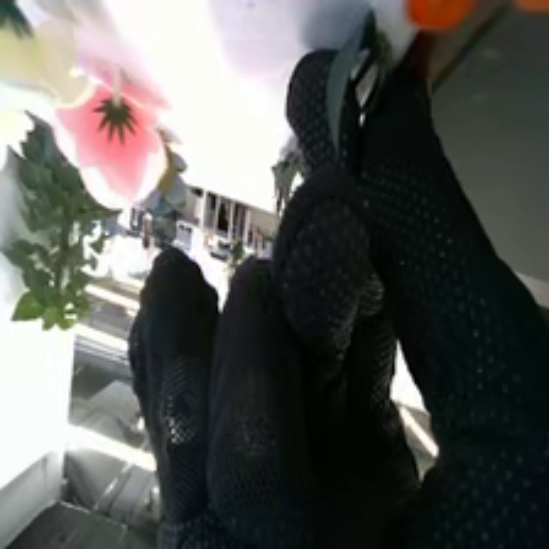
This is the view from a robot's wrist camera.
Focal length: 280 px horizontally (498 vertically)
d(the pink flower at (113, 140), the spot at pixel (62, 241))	367 cm.
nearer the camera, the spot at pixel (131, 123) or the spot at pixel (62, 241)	The spot at pixel (131, 123).
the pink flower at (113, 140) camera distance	14 cm.
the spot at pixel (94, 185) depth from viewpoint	13 cm.
